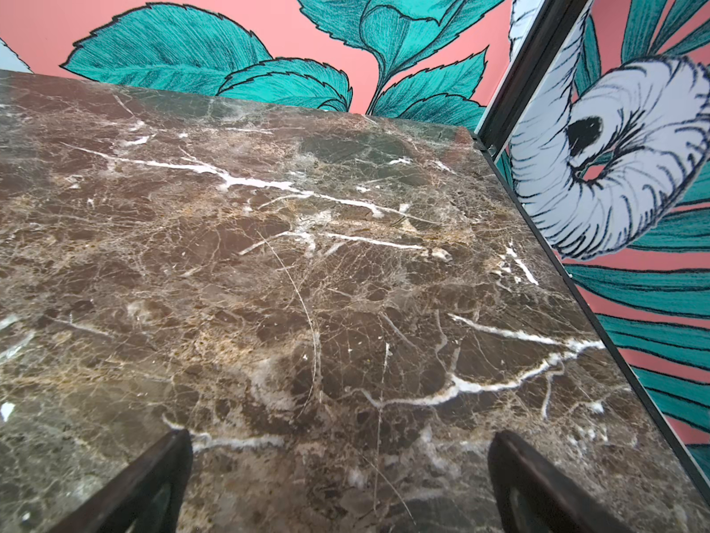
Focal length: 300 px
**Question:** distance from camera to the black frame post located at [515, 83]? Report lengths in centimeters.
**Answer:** Maybe 40.3 cm.

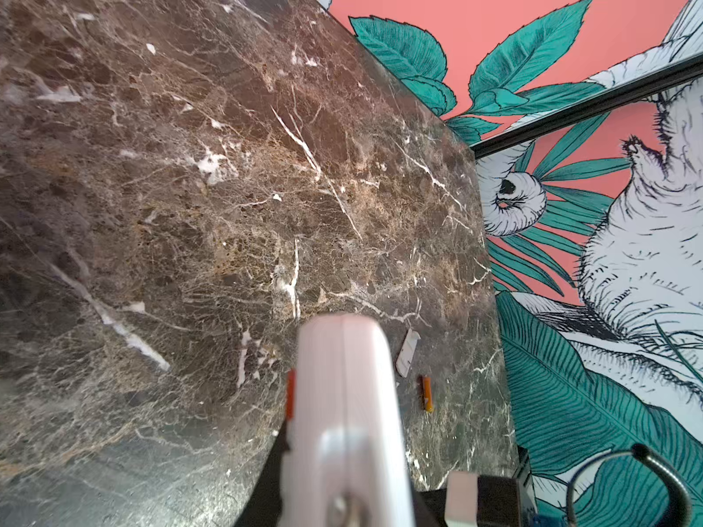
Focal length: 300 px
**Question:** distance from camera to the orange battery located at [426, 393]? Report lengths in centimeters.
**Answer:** Maybe 42.6 cm.

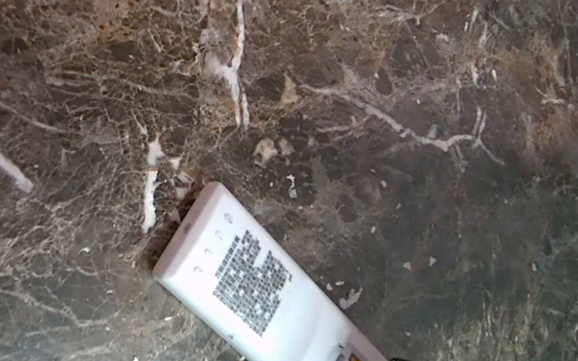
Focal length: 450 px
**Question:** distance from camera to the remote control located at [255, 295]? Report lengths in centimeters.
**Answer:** Maybe 21.2 cm.

